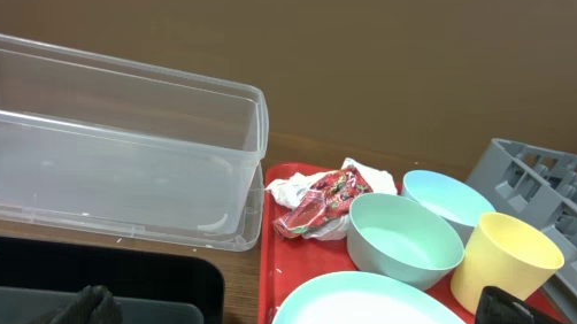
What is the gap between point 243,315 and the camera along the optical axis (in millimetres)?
293

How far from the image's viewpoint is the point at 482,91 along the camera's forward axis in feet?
2.02

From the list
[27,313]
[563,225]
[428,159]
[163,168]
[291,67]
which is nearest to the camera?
[27,313]

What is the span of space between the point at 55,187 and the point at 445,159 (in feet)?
1.97

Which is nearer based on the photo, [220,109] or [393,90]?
[220,109]

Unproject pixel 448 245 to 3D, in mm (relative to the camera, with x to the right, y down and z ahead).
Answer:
(168, 87, 382)

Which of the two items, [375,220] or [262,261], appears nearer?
[262,261]

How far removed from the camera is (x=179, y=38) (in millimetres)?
556

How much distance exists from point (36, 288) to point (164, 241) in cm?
10.4

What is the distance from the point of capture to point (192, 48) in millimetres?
564

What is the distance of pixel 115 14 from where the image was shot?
0.54 meters

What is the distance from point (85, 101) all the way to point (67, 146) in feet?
0.65

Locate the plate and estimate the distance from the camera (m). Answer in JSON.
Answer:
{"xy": [391, 310], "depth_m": 0.322}

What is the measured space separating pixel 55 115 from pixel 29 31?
0.17 meters

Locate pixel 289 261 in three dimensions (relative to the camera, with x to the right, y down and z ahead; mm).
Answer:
(1, 96, 356)

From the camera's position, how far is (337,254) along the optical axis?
381 millimetres

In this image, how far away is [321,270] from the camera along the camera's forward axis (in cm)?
35.4

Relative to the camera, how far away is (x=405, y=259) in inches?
15.66
